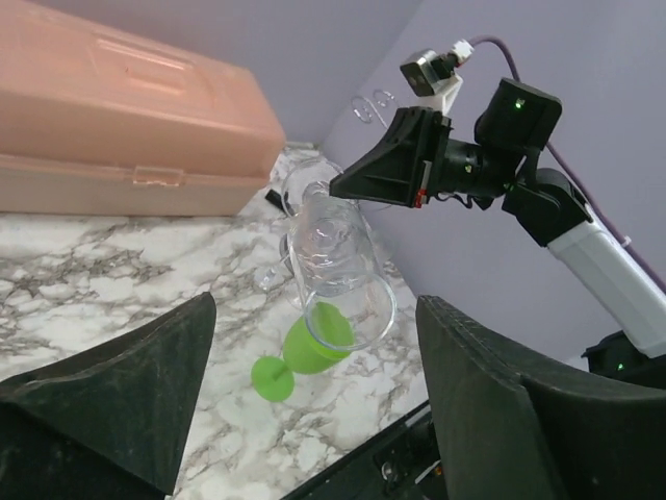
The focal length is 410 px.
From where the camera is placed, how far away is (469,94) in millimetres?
887

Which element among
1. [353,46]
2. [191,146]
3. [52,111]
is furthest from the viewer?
[353,46]

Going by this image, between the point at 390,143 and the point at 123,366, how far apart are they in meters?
0.37

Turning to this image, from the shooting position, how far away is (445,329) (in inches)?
4.52

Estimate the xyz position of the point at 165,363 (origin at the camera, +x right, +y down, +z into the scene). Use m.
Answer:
(-0.044, 0.028, 0.105)

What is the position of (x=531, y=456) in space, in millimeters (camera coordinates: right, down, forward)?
(33, 34, 68)

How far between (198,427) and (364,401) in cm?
30.0

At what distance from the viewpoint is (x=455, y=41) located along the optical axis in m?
0.90

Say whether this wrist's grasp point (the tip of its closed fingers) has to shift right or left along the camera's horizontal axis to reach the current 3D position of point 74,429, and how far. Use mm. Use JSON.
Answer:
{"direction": "left", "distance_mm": 38}

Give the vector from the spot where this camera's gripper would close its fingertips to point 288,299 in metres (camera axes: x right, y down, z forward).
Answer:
(-0.082, 0.065, 0.617)

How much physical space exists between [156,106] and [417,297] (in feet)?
2.38

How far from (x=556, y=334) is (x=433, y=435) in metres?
0.34

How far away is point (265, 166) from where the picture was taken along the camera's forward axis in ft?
2.35

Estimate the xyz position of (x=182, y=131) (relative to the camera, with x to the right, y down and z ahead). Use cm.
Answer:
(-21.7, -17.4, 57.4)

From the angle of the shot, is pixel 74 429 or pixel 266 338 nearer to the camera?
pixel 74 429

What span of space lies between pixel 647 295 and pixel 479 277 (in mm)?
484

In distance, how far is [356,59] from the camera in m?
0.98

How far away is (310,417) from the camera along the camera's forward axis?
2.111 feet

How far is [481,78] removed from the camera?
2.839ft

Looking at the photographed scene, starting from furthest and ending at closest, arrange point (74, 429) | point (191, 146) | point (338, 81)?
point (338, 81) → point (191, 146) → point (74, 429)

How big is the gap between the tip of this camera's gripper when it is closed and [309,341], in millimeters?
376

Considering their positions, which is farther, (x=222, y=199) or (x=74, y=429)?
(x=222, y=199)

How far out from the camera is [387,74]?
1027mm

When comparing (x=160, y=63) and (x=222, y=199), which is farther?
(x=222, y=199)

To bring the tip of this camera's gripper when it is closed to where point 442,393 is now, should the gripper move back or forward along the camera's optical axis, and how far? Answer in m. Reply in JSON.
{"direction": "back", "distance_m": 0.030}

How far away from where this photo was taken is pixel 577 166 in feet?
2.50

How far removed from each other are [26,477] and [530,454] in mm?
79
